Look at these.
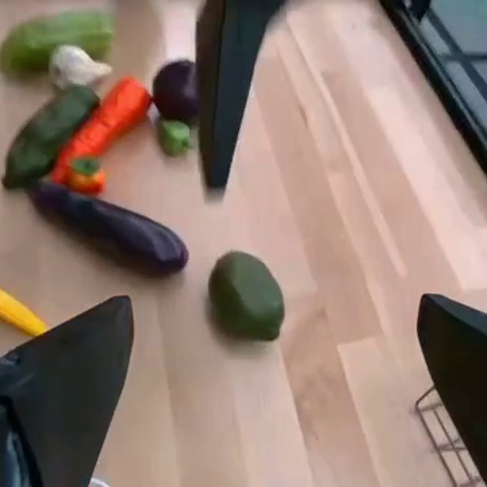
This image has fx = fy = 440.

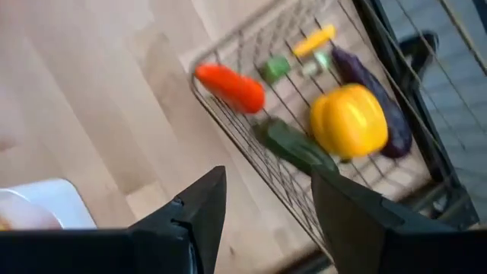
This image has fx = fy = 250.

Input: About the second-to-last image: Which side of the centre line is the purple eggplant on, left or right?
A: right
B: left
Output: B
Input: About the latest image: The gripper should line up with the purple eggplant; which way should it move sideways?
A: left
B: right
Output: B
